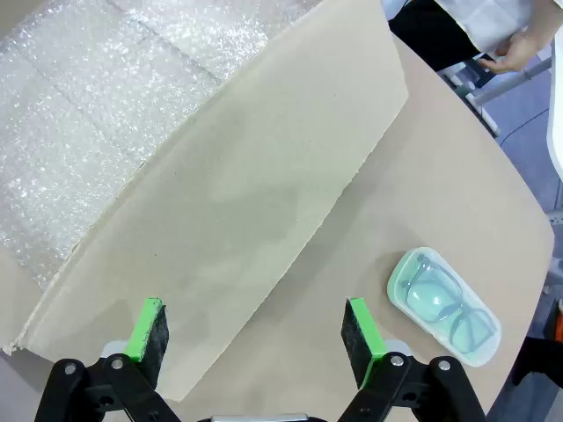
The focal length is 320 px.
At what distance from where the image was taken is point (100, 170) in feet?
0.699

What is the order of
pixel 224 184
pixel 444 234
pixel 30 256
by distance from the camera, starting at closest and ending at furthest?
pixel 224 184 < pixel 30 256 < pixel 444 234

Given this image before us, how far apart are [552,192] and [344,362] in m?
2.254

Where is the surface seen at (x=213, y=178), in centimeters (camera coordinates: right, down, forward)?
(-3.6, -2.0, 16.2)

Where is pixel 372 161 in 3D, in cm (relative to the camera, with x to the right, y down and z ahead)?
(8.3, -5.1, 28.0)

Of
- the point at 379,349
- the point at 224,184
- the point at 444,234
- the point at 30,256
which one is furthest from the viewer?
the point at 444,234

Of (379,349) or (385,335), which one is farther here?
(385,335)

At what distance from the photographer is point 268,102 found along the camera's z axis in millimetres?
169

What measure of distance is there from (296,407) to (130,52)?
1.103ft

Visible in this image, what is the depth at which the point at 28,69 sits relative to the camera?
0.657 feet

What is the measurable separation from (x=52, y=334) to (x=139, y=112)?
0.175 meters

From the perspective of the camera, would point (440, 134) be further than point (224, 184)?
Yes

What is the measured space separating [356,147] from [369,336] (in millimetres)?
173

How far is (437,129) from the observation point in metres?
0.306

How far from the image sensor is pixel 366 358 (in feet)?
0.329

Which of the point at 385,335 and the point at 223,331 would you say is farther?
the point at 385,335

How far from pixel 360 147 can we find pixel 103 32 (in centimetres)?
25.1

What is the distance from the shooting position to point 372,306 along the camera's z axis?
266mm

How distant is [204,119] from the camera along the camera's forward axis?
148 mm

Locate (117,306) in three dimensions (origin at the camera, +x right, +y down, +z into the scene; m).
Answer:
(-0.084, 0.046, 0.145)

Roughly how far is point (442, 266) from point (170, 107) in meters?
0.277

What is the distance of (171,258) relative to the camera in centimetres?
16.0

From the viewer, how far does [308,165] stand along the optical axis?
0.690ft
